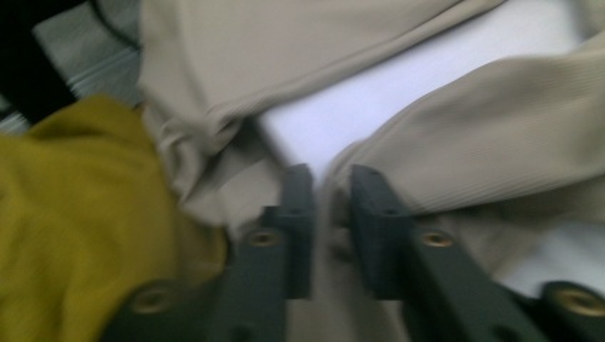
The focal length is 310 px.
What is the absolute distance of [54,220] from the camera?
173 millimetres

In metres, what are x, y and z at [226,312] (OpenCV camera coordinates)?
(-0.012, 0.023, 0.050)

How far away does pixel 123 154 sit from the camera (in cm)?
22.1

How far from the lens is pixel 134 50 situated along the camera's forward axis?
1.194 meters

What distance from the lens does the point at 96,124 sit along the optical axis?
0.253 m

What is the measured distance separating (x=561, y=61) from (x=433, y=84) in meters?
0.056

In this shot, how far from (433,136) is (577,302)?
0.198ft

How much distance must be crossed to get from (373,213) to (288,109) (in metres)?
0.090

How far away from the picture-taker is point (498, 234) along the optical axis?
0.317 feet

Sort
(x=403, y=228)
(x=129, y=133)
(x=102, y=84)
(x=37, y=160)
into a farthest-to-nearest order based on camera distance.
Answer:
(x=102, y=84), (x=129, y=133), (x=37, y=160), (x=403, y=228)

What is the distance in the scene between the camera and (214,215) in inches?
6.92

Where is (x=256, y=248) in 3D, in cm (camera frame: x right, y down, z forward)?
(-1.0, 1.7, 6.6)

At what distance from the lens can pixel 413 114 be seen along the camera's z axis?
0.104 meters

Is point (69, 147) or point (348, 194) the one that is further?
point (69, 147)

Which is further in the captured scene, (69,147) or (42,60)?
(42,60)

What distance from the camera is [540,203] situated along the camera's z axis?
0.095 m

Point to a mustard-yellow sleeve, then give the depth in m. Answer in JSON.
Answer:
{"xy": [79, 227], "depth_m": 0.175}

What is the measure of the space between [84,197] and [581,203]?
9.44 inches
